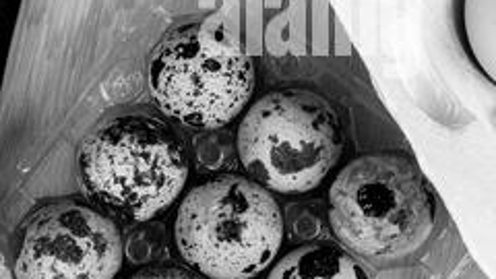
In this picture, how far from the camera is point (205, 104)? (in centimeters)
53.1
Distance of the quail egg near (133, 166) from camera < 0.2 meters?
No
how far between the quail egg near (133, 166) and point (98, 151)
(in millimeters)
10
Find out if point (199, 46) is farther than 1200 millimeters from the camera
No
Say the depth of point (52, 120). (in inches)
21.8
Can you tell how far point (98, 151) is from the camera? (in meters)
0.528
